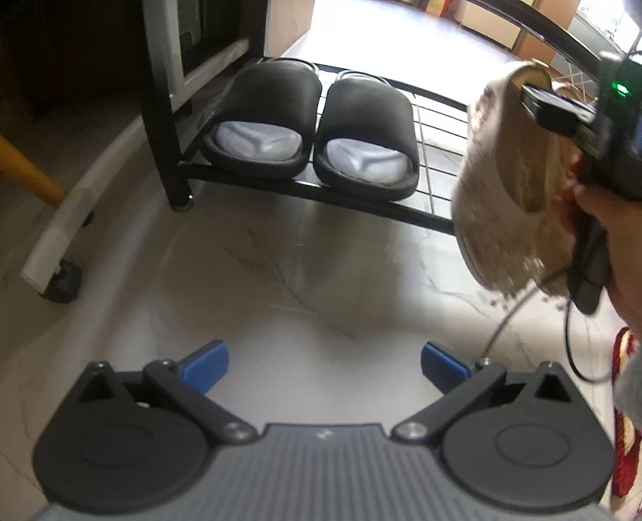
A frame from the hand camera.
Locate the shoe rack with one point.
(361, 200)

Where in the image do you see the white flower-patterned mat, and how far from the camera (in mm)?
I'd need a view that shows the white flower-patterned mat, and this one doesn't.

